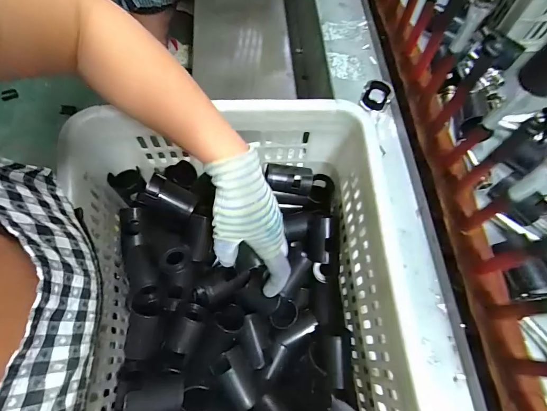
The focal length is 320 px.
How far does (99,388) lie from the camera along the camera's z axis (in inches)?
13.62

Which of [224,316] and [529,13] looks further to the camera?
[529,13]

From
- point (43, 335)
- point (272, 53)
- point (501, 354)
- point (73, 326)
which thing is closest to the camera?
point (43, 335)

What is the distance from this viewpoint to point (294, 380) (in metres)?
0.436

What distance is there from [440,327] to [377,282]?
116 mm

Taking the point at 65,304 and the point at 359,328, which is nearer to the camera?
the point at 65,304

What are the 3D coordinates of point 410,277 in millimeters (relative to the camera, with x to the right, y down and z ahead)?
(173, 91, 410)

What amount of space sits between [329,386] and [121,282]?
0.308 meters

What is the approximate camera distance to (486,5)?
0.349 metres

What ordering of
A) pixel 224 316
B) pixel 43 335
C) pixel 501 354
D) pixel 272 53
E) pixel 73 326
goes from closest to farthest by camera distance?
pixel 43 335 → pixel 73 326 → pixel 501 354 → pixel 224 316 → pixel 272 53

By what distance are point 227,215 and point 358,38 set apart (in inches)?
17.40

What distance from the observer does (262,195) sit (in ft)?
1.117

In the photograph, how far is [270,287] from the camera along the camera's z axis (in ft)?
1.210

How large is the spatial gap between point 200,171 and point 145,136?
3.84 inches

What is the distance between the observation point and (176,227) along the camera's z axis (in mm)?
421

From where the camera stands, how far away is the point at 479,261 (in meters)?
0.380

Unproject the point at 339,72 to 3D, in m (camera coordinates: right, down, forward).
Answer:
(0.111, -0.225, 0.545)

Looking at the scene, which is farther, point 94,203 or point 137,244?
point 137,244

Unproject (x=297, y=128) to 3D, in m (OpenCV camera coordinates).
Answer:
(0.030, -0.097, 0.409)

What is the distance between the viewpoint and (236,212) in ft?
1.073

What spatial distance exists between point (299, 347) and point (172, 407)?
179 mm

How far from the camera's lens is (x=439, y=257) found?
1.370 feet

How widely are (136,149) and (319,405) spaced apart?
407mm
